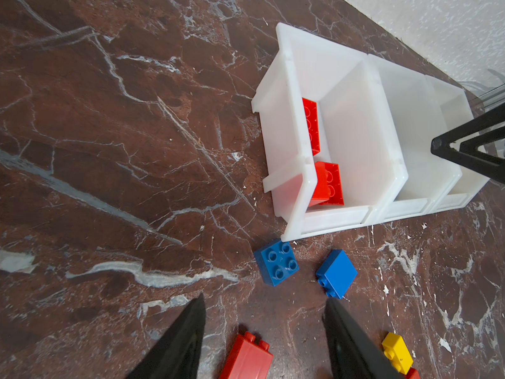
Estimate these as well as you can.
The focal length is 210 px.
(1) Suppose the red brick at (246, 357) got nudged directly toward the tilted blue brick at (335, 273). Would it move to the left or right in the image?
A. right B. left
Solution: A
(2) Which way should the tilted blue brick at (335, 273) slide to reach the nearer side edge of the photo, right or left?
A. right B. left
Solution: A
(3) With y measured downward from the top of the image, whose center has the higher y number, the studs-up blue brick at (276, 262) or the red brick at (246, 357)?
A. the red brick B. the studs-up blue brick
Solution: A
